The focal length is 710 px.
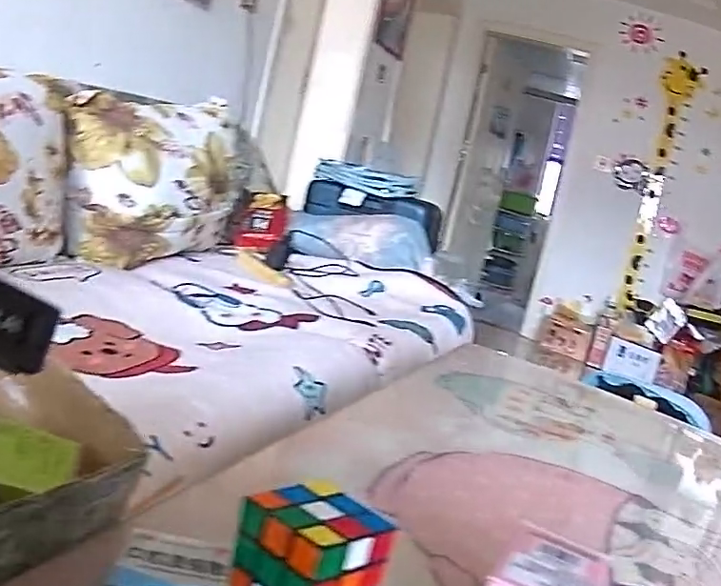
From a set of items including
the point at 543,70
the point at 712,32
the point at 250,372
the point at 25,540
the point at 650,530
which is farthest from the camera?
the point at 543,70

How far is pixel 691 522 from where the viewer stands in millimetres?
521

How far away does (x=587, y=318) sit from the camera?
3.863m

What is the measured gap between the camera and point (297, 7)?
2.709 meters

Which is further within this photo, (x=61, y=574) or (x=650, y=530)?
(x=650, y=530)

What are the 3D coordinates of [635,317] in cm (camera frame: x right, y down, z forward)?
(152.7, 7.6, 377.4)

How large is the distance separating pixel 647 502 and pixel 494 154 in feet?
13.974

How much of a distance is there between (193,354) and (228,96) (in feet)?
4.267

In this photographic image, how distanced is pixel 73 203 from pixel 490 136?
11.706 ft

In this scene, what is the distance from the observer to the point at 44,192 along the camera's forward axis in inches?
42.05

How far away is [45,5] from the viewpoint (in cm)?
130.8

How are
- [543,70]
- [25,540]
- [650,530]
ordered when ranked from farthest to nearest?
[543,70], [650,530], [25,540]

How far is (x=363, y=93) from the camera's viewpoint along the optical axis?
9.711 feet

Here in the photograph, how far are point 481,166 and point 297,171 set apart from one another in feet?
6.043

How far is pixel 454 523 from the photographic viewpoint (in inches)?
15.97

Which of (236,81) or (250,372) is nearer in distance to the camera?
(250,372)

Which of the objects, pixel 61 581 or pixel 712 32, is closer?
pixel 61 581

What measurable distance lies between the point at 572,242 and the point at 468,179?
30.89 inches

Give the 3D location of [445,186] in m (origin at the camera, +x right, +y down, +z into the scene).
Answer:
(0.498, -0.638, 4.163)

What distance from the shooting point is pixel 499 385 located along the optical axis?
0.792 meters

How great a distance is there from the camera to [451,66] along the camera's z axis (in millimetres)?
4003

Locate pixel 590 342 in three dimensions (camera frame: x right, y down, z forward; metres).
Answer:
(1.256, 0.225, 3.759)

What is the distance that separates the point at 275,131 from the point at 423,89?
1.311 metres
